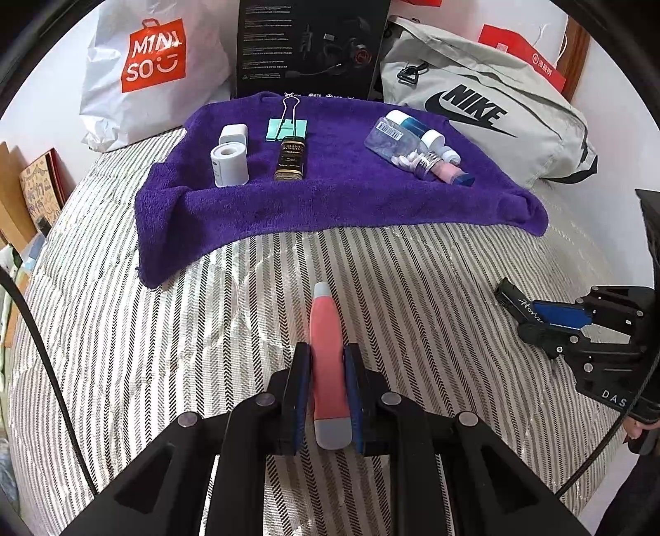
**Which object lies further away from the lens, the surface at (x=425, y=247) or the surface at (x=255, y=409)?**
the surface at (x=425, y=247)

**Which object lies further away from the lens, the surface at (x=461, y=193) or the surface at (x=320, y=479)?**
the surface at (x=461, y=193)

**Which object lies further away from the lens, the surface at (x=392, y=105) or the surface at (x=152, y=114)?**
the surface at (x=392, y=105)

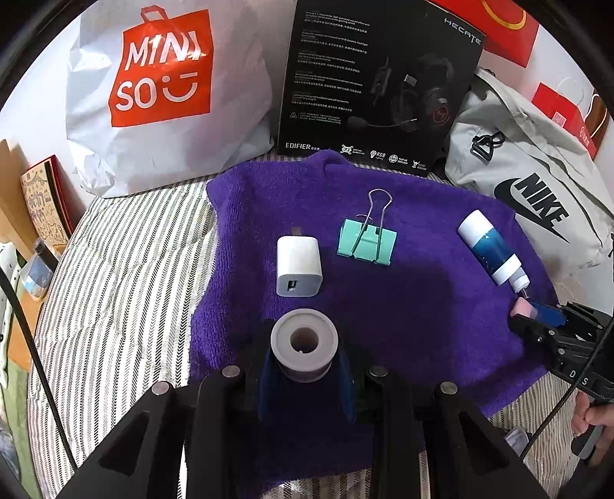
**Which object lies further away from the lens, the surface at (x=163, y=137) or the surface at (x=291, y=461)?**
the surface at (x=163, y=137)

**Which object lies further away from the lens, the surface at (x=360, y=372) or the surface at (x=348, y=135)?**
the surface at (x=348, y=135)

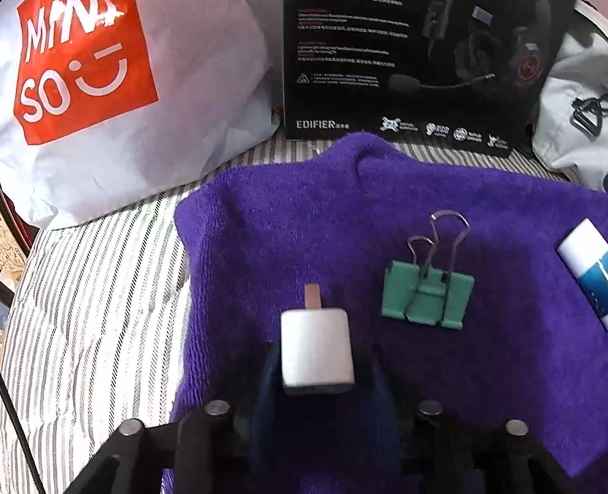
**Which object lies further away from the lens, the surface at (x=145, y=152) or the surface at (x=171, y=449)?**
the surface at (x=145, y=152)

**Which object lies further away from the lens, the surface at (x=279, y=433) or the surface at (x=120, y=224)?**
the surface at (x=120, y=224)

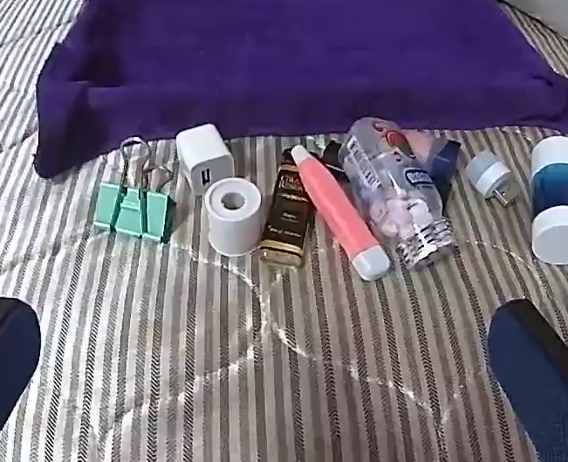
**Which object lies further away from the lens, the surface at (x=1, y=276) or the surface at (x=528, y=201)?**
the surface at (x=528, y=201)

